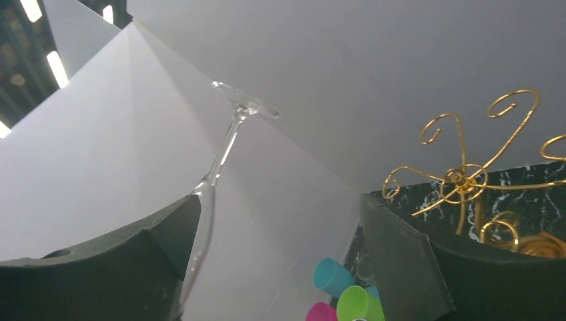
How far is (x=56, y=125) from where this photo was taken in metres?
0.703

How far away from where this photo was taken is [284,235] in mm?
926

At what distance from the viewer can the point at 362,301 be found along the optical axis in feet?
1.906

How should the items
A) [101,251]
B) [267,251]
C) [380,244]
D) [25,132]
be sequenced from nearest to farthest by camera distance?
[101,251] < [380,244] < [25,132] < [267,251]

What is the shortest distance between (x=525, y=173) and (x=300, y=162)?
609 millimetres

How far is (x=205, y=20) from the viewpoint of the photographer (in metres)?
0.725

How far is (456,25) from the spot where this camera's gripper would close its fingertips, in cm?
50.5

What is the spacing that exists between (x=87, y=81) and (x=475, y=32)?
2.879 feet

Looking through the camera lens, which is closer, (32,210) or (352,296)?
(352,296)

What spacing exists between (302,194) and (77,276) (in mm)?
935

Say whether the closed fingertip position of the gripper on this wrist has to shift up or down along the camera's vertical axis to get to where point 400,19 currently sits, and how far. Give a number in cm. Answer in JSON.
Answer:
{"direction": "up", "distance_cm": 27.5}

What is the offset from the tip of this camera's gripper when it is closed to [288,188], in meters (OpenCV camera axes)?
(0.017, 0.065, 0.816)

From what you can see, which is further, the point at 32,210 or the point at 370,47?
the point at 32,210

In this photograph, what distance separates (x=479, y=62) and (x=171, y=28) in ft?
2.476

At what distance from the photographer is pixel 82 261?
2.55 inches

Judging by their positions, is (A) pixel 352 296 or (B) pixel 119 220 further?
(B) pixel 119 220

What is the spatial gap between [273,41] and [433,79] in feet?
1.190

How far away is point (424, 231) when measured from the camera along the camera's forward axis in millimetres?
92

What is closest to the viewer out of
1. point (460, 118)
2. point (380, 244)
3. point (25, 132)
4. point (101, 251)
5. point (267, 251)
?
point (101, 251)

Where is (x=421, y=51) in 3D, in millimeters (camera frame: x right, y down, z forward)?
(260, -210, 542)

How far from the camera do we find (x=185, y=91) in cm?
86.9

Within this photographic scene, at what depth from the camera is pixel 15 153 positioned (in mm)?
657

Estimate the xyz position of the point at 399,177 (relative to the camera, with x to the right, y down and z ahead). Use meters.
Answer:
(0.359, 0.043, 0.895)

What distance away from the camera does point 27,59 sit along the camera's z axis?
233.3 centimetres

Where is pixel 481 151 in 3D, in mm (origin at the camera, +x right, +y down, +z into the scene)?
(459, -28, 665)

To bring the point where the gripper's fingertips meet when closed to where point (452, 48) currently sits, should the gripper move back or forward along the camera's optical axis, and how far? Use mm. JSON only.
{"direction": "forward", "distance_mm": 361}

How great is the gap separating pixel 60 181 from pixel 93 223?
12.5cm
